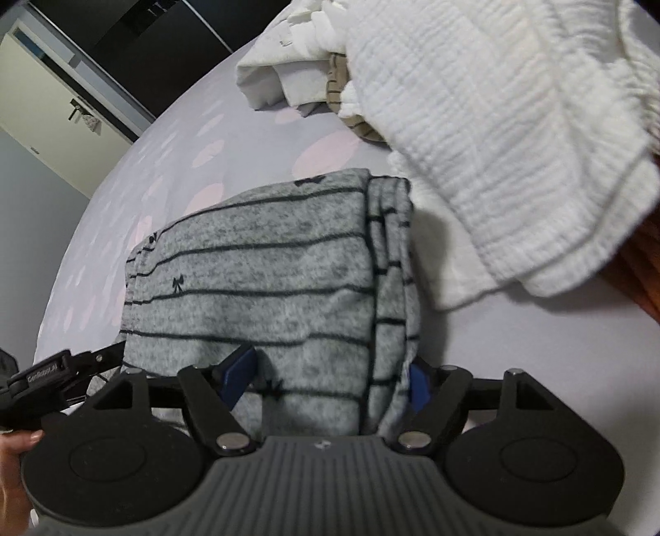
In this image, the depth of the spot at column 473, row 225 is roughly 126 mm.
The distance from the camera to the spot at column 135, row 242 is 478 mm.
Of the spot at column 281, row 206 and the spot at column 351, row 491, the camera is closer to the spot at column 351, row 491.
